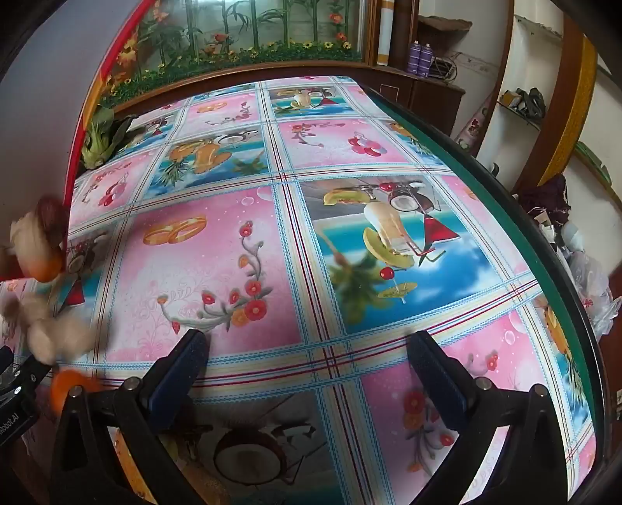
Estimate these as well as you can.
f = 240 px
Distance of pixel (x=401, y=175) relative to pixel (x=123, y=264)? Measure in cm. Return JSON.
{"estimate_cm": 24.6}
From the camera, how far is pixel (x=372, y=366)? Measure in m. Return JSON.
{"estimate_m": 0.105}
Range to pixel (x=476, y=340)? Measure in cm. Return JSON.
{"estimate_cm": 10.9}
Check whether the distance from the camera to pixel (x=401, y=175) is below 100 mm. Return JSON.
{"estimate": false}
